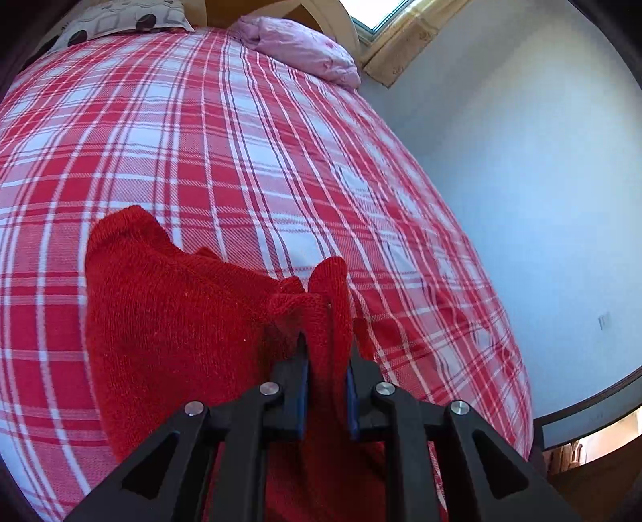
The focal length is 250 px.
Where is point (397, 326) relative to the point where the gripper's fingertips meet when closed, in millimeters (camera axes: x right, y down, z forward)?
(84, 22, 139)

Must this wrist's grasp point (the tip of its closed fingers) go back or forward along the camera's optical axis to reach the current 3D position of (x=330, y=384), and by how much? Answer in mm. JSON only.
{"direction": "back", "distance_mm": 31}

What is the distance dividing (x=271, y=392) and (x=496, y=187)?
1741mm

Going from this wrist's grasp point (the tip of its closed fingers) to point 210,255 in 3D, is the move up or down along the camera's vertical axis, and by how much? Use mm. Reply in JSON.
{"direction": "up", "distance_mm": 52}

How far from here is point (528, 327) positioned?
1104 millimetres

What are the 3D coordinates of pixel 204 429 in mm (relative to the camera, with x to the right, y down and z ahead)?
(-36, 47, 58)

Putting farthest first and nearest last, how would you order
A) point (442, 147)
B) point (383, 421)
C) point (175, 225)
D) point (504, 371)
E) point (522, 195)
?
1. point (442, 147)
2. point (522, 195)
3. point (504, 371)
4. point (175, 225)
5. point (383, 421)

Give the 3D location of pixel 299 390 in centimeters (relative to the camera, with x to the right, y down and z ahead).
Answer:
(-0.9, 4.1, 8.2)

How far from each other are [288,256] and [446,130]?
1.896m

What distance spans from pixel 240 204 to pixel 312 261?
0.309 feet

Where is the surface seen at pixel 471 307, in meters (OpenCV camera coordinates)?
(0.305, 0.064, 0.440)

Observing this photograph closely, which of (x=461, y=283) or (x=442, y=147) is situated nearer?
(x=461, y=283)

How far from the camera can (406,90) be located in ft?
4.608

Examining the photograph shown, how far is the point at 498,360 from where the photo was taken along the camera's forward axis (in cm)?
40.0

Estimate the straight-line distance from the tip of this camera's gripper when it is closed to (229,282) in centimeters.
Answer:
7.1

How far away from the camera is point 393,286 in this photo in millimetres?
307

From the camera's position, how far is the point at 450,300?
1.280 ft

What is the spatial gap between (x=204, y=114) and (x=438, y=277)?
1.531 ft

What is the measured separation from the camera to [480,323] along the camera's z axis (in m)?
0.432

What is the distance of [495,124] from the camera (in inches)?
44.98

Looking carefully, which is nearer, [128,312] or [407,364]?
[128,312]

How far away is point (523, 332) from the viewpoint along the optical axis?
1.130 meters

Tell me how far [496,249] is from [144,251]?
1.670 metres

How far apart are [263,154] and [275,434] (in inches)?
12.79

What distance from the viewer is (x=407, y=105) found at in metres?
1.548

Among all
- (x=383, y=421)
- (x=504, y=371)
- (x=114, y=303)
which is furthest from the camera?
(x=504, y=371)

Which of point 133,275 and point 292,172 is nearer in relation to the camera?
point 133,275
